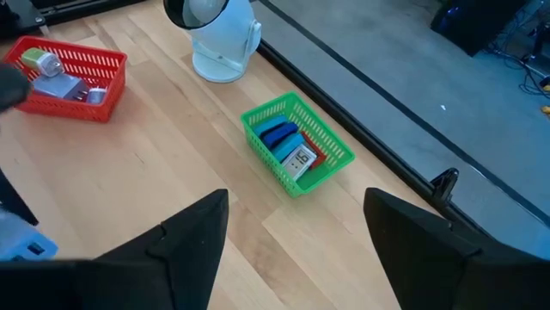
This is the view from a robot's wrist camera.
### The spot at pixel x=440, y=101 and the spot at pixel x=219, y=207: which is further from the camera?
the spot at pixel x=440, y=101

### The spot at pixel x=505, y=231 and the spot at pixel x=96, y=219: which is further from the camera?
the spot at pixel x=505, y=231

### The spot at pixel x=253, y=218 and the spot at pixel x=76, y=28: which is further from the camera?
the spot at pixel x=76, y=28

### What's the range from the camera to the spot at pixel x=107, y=234?
35.3 cm

### Judging from the image, how far is the spot at pixel x=440, y=101 from the spot at pixel x=76, y=28?
216.9 cm

### Between the spot at pixel x=107, y=234 and the spot at pixel x=96, y=219, what's the distance?
2.7 cm

### What is the distance between the spot at pixel x=219, y=207 and the spot at pixel x=505, y=231, measured point to point?
198.3 cm

